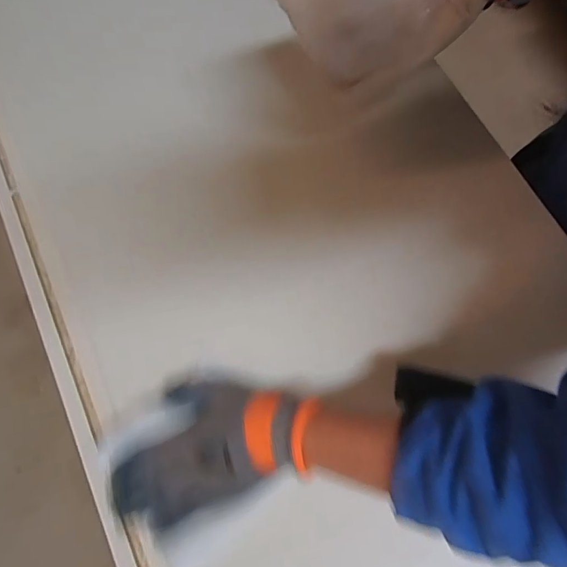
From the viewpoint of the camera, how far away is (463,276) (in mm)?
427

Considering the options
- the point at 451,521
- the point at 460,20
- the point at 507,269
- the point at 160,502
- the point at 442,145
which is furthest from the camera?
the point at 442,145

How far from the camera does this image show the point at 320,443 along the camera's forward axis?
0.321 metres

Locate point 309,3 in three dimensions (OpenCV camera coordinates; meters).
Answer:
(0.023, -0.232, 0.326)

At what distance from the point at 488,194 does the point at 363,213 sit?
0.480ft

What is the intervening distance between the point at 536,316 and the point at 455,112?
0.266 meters

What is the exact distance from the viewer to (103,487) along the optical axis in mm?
410

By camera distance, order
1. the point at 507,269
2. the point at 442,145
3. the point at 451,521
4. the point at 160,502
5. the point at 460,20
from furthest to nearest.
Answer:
1. the point at 442,145
2. the point at 507,269
3. the point at 160,502
4. the point at 460,20
5. the point at 451,521

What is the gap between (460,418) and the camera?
0.869 ft

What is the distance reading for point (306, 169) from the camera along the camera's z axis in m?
0.514

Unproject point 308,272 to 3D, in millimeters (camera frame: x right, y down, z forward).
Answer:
(33, -14, 485)

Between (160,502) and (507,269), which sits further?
(507,269)

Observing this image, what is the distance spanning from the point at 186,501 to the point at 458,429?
0.824 feet

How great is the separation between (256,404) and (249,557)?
0.166 metres

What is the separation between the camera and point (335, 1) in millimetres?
323

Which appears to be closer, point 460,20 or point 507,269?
point 460,20

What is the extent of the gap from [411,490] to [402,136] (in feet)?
1.301

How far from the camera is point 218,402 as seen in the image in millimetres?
393

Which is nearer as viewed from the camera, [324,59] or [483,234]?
[324,59]

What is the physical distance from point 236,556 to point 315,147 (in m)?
0.464

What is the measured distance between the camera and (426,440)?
0.275 metres

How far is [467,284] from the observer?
425mm

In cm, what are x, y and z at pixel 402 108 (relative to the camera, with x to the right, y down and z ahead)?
(15.2, -22.3, 48.7)
